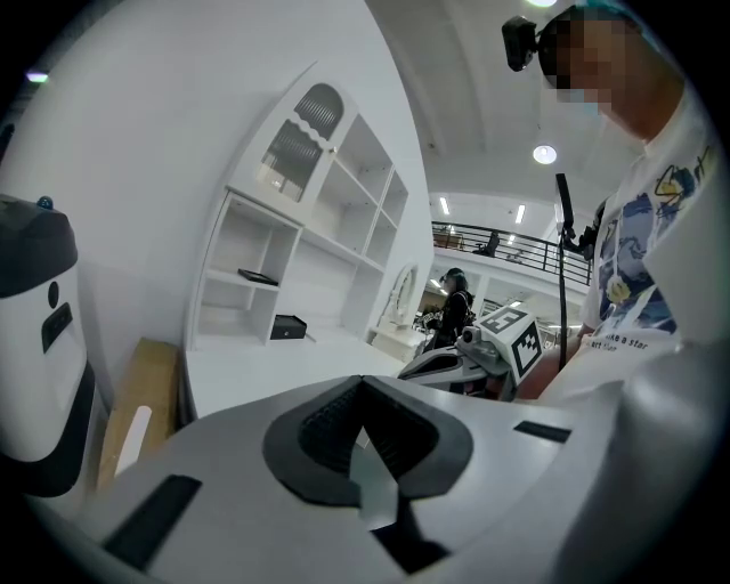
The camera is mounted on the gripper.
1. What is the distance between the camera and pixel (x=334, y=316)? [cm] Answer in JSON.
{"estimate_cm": 121.4}
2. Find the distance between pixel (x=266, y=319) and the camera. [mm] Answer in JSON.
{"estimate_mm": 617}
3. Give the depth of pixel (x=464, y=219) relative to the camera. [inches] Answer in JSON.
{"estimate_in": 186.8}
